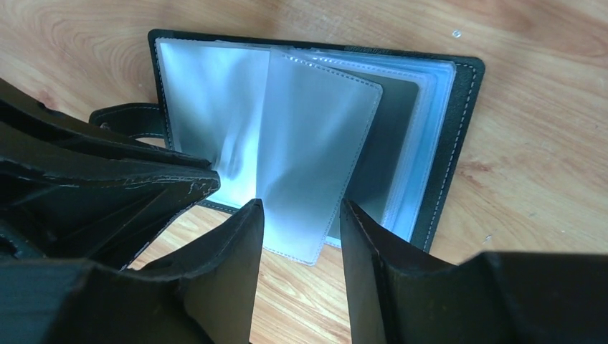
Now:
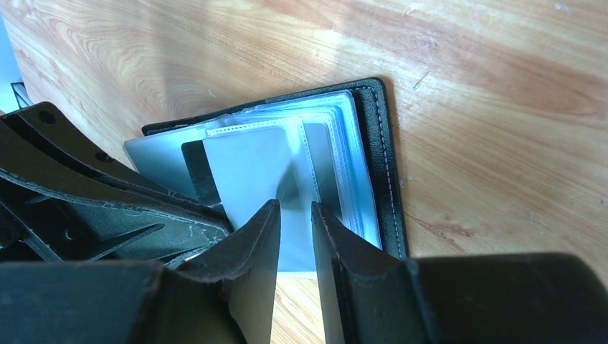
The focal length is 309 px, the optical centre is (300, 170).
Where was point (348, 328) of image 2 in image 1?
on the gripper
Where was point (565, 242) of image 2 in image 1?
[564, 163]
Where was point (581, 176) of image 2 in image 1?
[585, 107]
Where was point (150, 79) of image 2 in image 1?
[79, 19]
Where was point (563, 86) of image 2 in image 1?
[585, 32]
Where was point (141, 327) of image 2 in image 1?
on the gripper
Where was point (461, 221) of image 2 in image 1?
[481, 157]
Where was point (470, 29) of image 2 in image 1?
out of view
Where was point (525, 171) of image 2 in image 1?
[543, 107]
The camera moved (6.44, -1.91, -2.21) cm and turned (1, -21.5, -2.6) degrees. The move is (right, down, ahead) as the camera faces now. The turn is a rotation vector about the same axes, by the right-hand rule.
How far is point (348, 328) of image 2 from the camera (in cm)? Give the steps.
Match in image 1: it moves with the camera, so can't triangulate
Estimated depth ~ 6.6 cm
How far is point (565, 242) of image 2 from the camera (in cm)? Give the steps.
Match in image 1: (564, 163)
Lens distortion: small
Without the rotation = (564, 163) rotated by (-1, 21.5, 2.6) degrees = (881, 189)
Shift in x = 881 - 565 = 316 px
Pixels from centre = 881 - 300 = 581 px
Depth = (focal length * move right - pixels from centre * move ahead) / shift = (309 * 6.44 - 581 * (-2.21)) / 316 = (1989.96 - (-1284.01)) / 316 = 3273.97 / 316 = 10.4 cm
